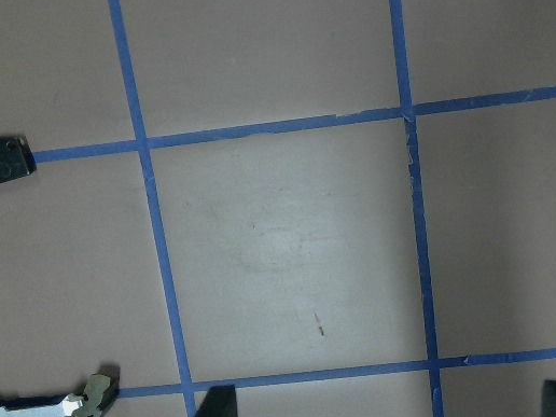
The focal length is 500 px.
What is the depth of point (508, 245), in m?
0.455
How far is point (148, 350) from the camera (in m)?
0.485
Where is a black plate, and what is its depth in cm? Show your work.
Location: (12, 155)
Edge pixels: (18, 135), (18, 178)
Apparent size = 178 − 135 = 43 px
Real size ≈ 3.9 cm
Depth = focal length × real size / apparent size = 500 × 3.9 / 43 = 45.3 cm
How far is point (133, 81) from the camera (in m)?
0.440
